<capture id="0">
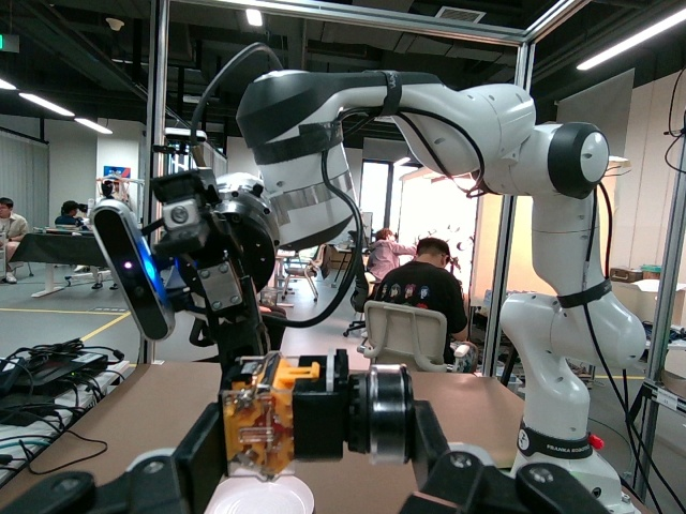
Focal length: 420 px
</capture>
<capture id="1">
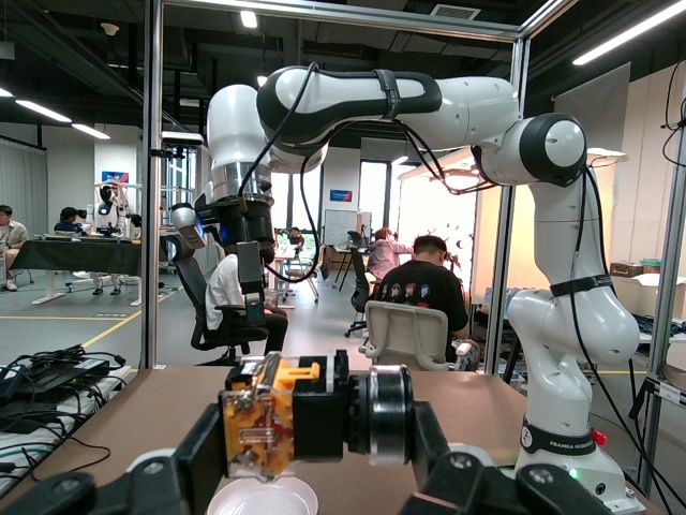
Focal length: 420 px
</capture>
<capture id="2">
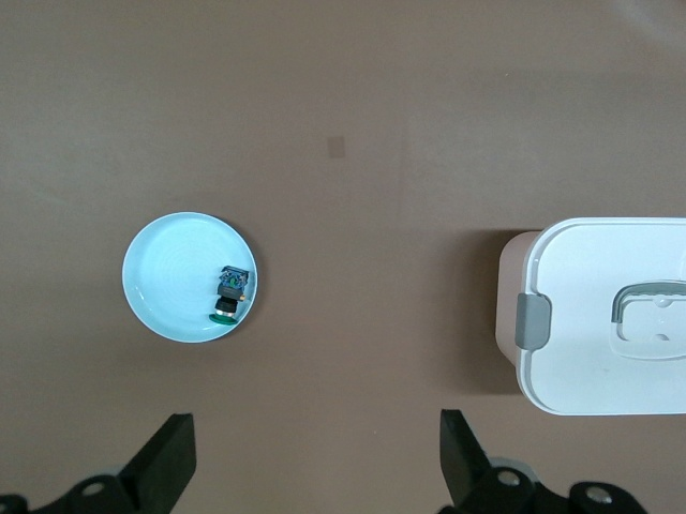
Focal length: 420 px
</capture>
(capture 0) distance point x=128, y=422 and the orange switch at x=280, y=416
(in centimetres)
106 centimetres

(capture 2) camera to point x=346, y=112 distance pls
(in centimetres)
58 centimetres

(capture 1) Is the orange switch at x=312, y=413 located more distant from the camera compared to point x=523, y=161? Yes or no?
no

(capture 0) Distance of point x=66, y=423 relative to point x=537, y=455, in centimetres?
105 centimetres

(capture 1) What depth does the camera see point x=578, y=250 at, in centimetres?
72 centimetres

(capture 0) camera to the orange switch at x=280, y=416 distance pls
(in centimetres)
14 centimetres

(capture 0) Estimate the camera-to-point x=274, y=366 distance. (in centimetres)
16 centimetres

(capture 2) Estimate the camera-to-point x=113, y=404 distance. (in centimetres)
61 centimetres

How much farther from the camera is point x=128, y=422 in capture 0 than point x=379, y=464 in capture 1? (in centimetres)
86 centimetres

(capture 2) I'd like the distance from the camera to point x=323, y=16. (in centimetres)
57 centimetres

